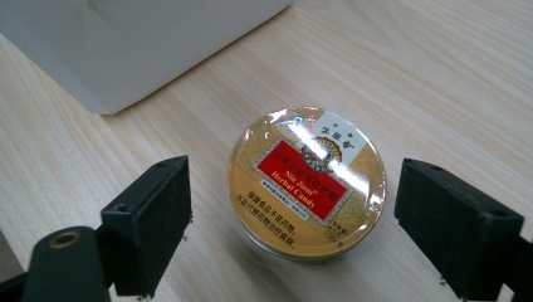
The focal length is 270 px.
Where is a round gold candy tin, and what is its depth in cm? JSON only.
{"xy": [308, 183], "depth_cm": 11.4}
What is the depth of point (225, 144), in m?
0.15
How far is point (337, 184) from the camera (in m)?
0.11
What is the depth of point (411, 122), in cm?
15.9
